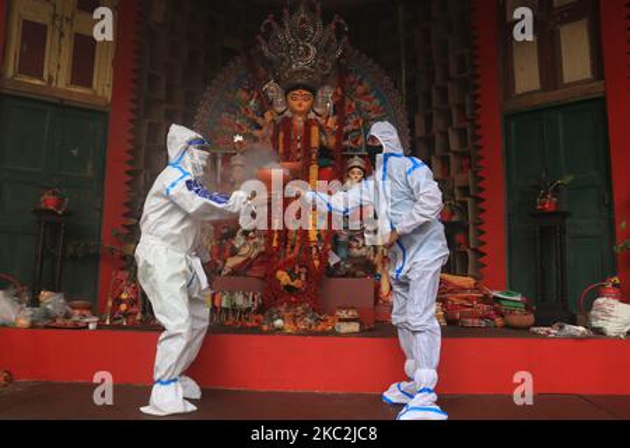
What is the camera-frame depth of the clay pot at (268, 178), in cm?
559.0
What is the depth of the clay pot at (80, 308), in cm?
469.9
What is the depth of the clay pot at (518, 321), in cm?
458.6
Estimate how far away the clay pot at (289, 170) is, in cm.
574.6
